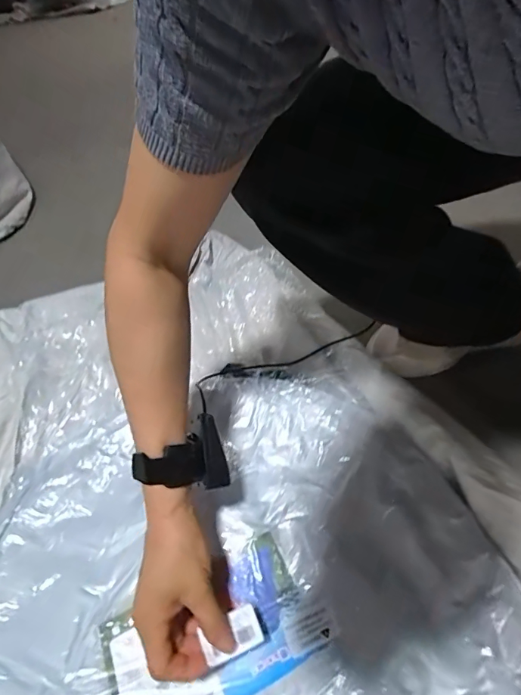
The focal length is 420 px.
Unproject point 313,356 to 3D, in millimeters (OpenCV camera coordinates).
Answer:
(72, 11, 574)

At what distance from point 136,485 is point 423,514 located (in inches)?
12.39

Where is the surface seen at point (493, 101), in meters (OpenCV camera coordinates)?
(0.114, -0.121, 0.203)

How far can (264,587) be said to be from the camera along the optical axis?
419 millimetres

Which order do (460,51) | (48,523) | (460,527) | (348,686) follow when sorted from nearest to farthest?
(460,51)
(348,686)
(460,527)
(48,523)

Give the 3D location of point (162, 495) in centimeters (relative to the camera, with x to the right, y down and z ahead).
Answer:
(-8.1, 12.2, 35.1)

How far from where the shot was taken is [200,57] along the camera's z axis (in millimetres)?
210

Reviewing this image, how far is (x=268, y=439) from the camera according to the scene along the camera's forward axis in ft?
1.688

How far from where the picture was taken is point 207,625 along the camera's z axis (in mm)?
342

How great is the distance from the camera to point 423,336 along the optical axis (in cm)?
51.1

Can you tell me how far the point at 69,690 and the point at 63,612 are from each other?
63mm

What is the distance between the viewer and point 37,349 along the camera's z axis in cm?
62.2

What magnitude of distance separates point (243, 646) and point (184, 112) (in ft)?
1.324

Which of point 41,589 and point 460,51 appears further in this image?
point 41,589

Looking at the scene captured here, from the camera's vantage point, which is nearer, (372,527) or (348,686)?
(348,686)

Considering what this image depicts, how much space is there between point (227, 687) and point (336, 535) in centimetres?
15.9

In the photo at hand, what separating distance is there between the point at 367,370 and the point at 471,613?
26.1 cm

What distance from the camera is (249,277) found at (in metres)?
0.678

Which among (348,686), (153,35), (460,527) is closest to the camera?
(153,35)

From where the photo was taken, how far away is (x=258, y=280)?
669 millimetres

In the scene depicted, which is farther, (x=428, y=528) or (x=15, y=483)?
(x=15, y=483)

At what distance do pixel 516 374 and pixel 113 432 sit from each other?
54.0 cm

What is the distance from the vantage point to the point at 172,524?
0.349 metres
